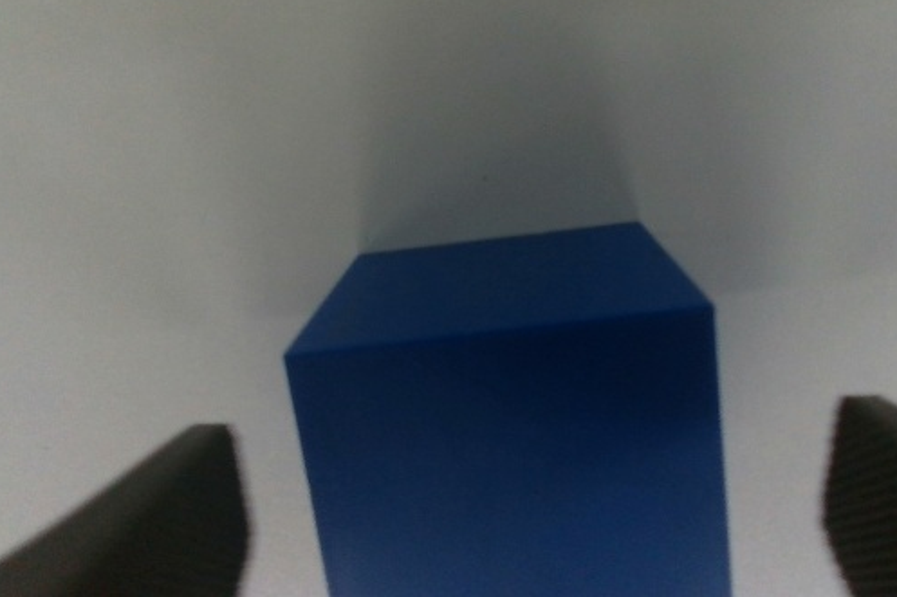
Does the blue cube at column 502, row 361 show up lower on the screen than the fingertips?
No.

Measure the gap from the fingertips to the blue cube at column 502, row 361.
30 mm.

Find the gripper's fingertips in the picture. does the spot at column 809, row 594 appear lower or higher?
Lower.

